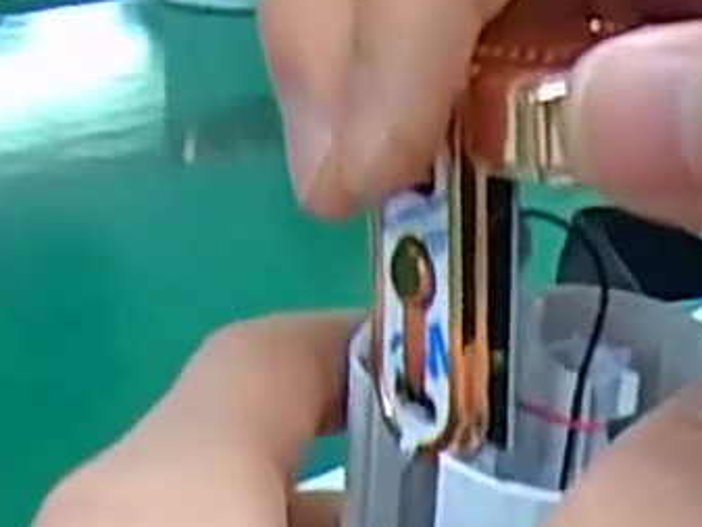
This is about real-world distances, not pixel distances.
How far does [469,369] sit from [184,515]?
0.042 metres

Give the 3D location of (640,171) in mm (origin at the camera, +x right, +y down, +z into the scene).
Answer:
(28, -9, 146)

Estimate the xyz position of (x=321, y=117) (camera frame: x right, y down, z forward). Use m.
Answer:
(-0.003, -0.017, 0.169)

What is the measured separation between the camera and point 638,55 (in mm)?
145

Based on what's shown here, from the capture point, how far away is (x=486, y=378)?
17.4 centimetres

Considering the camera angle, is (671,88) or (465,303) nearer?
(671,88)

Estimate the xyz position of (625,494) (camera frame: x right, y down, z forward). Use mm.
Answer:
(28, 24, 153)

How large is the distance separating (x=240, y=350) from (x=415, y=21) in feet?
0.177

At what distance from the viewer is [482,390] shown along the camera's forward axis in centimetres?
17.4

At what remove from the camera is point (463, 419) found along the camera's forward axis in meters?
0.174

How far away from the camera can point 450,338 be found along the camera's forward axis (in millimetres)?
172

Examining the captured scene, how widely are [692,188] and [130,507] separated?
0.209ft

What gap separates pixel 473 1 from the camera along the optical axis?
0.154 m

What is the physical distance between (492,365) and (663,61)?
0.148 ft

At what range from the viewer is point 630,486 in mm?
154

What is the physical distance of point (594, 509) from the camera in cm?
15.2

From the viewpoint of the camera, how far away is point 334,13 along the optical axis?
170 millimetres

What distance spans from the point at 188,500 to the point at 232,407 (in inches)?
1.18

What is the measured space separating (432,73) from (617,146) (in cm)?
2.2
